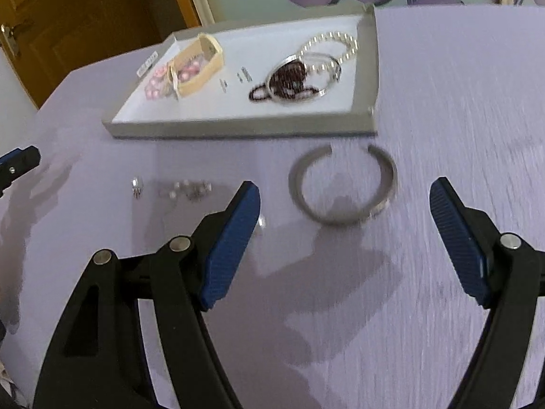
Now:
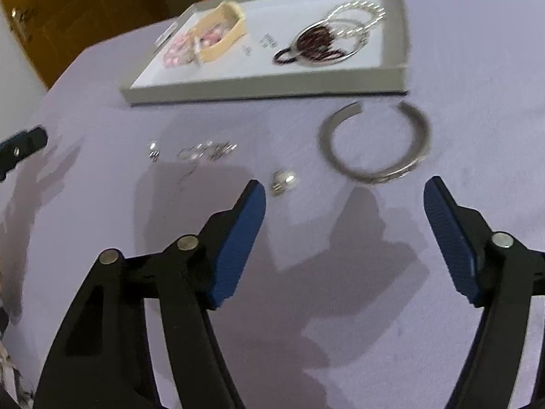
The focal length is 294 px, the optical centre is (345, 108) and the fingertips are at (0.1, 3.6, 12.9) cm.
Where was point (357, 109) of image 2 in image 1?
[327, 150]
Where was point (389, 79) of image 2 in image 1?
[359, 118]
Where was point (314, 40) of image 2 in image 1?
[288, 76]
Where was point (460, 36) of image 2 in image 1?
[434, 69]
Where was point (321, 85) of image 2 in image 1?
[293, 125]
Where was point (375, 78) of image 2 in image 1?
[346, 118]
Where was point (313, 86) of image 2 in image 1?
[285, 126]
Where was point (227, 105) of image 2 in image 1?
[203, 143]
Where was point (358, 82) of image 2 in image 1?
[329, 123]
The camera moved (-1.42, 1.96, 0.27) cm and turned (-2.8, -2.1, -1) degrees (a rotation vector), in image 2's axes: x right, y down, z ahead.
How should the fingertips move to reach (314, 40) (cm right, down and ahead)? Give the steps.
Same point in image 1: (288, 76)
Lens distortion: small
Corrected for the turn = (288, 76) rotated by (2.8, 2.1, 1) degrees = (299, 61)
Parallax in y = 61 - 40 = 21 px
Pixels from centre = 61 - 108 = -47 px
Depth = (focal length * move down - pixels from centre * move ahead) / parallax = (294 * 1.96 - (-47) * 0.27) / 21 = (576.24 - (-12.69)) / 21 = 588.93 / 21 = 28.0 cm
Right of the camera ~ -3.0 cm
Down from the camera ~ -6.7 cm
From the fingertips = (right, down, depth) - fingertips = (-3.0, -6.7, 28.0) - (0.1, 3.6, 12.9) = (-3.1, -10.3, 15.1) cm
Between the fingers? no
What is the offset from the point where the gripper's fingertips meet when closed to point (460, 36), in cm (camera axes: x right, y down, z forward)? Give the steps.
Same point in image 1: (434, 69)
Lens distortion: too large to triangulate
Depth ~ 26.1 cm
Right of the camera ~ 11.0 cm
Down from the camera ~ -6.9 cm
From the fingertips = (right, down, depth) - fingertips = (11.0, -6.9, 26.1) - (0.1, 3.6, 12.9) = (10.9, -10.5, 13.2) cm
Between the fingers? no
